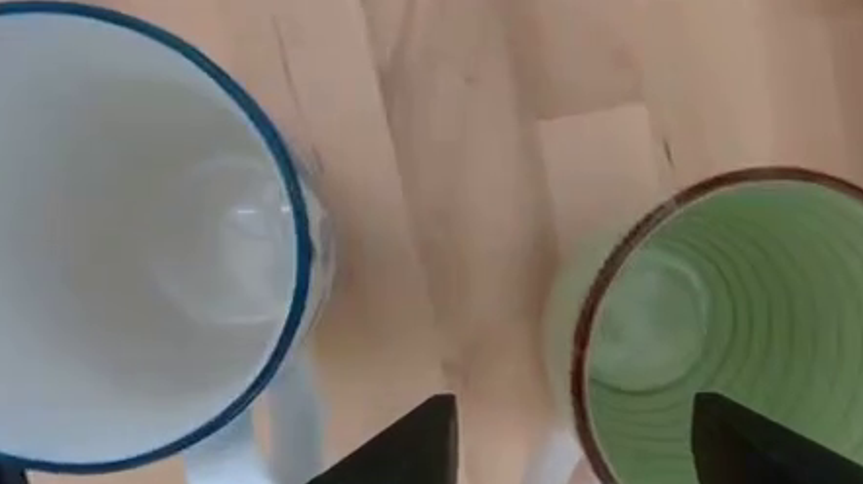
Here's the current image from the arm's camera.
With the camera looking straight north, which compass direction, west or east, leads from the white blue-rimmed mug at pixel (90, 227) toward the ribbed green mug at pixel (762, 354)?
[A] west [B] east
B
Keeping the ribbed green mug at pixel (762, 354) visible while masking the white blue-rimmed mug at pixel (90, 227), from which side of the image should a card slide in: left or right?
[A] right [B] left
B
